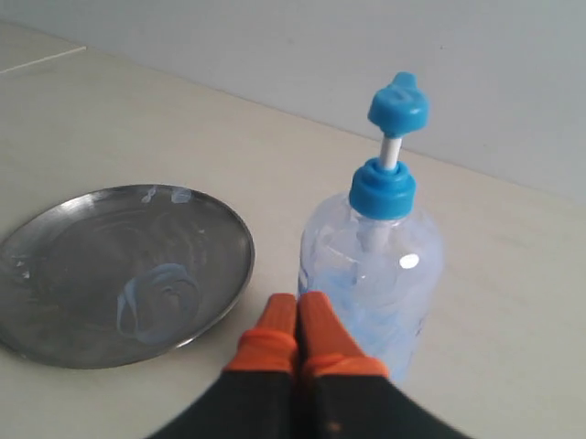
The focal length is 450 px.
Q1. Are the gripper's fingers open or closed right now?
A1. The gripper looks closed, with its two orange fingertips together.

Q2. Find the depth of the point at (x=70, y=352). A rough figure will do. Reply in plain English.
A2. Looks like 40 cm.

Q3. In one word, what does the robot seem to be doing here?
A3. Grasping

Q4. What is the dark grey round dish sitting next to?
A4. It is next to a clear pump bottle with a blue top.

